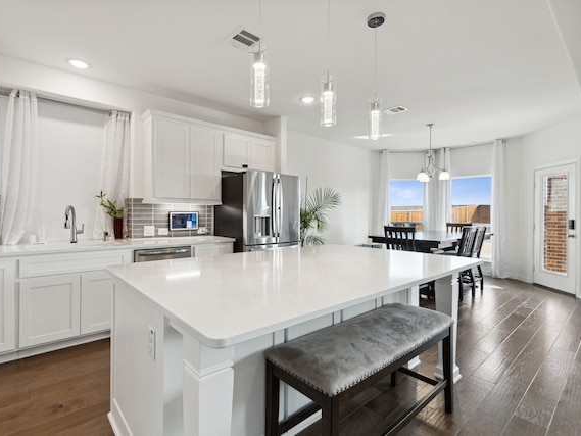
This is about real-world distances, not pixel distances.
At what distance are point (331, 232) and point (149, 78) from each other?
4.18 m

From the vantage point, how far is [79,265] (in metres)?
2.67

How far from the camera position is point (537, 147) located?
5.39m

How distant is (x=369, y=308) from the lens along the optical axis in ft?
6.64

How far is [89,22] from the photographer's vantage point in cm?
225

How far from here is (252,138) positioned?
4.32 metres

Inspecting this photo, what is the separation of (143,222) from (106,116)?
4.18 feet

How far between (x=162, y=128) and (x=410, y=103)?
311 centimetres

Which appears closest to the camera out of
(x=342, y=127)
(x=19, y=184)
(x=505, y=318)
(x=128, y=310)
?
(x=128, y=310)

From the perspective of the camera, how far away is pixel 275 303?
3.59 ft

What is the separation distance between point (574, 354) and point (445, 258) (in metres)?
1.72

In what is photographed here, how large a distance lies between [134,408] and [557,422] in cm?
235

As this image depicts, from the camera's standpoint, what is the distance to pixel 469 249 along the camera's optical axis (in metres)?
4.48

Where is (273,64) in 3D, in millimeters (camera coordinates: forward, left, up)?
(2939, 173, 1485)

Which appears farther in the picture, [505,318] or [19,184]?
[505,318]

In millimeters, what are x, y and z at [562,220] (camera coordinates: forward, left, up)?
(5000, -4331, -33)

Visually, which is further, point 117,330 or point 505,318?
point 505,318

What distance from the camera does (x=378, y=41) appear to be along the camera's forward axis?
2.52 m

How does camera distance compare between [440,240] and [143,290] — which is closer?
[143,290]

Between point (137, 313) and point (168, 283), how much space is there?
20 cm

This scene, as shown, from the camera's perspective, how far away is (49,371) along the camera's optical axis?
2.29 meters

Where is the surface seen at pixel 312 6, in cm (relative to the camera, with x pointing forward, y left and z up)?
(210, -15, 146)

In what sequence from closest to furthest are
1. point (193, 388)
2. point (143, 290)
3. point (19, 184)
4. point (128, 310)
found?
point (193, 388)
point (143, 290)
point (128, 310)
point (19, 184)
